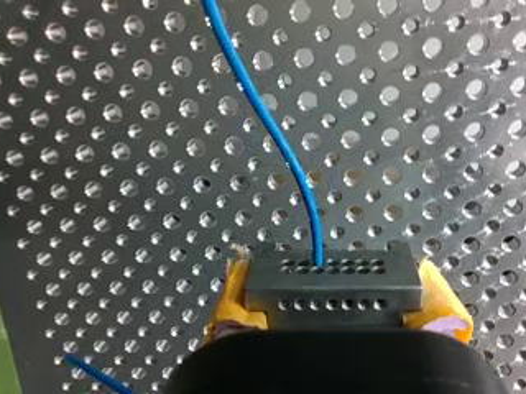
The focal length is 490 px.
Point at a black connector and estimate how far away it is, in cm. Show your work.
Pixel: (332, 278)
Edges: (245, 287), (419, 284)
Size in the image = √((419 − 245)² + (287 − 284)²) = 174 px
True size ≈ 4.1 cm
Distance = focal length × true size ÷ size in the image = 490 × 4.1 ÷ 174 = 11.5 cm
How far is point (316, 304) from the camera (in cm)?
11.9
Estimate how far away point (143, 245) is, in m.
0.278
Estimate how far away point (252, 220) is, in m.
0.267
